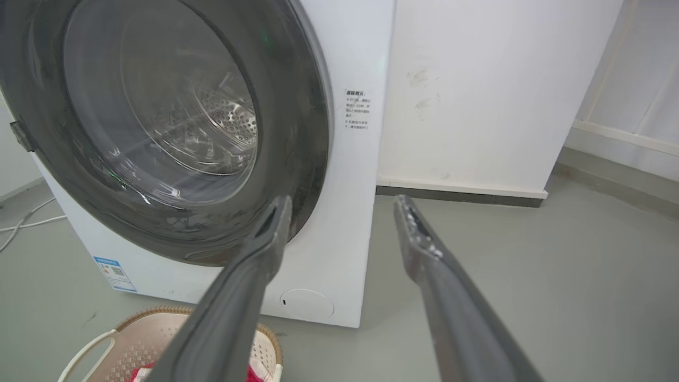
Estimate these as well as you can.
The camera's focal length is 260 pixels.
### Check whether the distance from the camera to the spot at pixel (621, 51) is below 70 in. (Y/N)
Y.

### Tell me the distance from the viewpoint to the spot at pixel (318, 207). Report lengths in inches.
Maybe 16.6 in.

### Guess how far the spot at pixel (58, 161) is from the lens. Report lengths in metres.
Close to 0.405 m.

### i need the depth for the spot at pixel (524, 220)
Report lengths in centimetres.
Roughly 94.5 cm from the viewpoint.

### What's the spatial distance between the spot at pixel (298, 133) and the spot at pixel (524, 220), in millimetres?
approx 984 mm

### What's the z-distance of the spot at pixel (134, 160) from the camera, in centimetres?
I'd estimate 44.1 cm.

